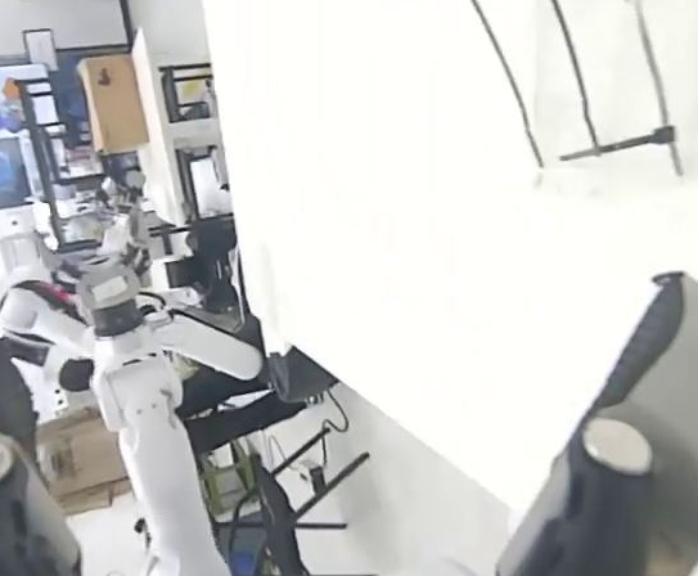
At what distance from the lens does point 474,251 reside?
0.345 meters

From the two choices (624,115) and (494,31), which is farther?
(494,31)

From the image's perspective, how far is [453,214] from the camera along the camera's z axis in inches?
14.12

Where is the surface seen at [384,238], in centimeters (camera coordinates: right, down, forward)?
(2.8, -4.0, 46.0)

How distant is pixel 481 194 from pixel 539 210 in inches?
1.92

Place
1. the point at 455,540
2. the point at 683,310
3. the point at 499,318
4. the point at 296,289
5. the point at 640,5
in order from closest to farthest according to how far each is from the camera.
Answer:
the point at 683,310 → the point at 640,5 → the point at 499,318 → the point at 296,289 → the point at 455,540

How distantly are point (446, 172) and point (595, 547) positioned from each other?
30.2cm

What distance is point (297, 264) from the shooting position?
681mm

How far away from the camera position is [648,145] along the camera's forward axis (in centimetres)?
21.7

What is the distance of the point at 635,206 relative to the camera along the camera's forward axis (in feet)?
0.752

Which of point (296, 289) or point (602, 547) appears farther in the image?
point (296, 289)

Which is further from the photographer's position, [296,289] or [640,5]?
[296,289]

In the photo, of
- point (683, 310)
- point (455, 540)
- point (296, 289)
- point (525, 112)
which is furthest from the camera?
point (455, 540)

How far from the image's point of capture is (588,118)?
241 mm

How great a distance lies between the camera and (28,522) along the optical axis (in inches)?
2.99

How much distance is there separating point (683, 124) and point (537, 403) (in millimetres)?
166

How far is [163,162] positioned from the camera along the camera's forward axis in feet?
5.887

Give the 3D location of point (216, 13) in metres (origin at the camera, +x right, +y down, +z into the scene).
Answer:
(-0.170, -0.351, 0.716)

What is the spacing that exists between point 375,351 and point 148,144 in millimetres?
1666

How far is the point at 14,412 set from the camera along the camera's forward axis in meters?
0.099

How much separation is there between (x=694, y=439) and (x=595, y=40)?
196mm

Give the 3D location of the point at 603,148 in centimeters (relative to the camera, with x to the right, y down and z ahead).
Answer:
(10.5, -5.8, 23.7)

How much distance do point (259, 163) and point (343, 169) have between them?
0.826 ft
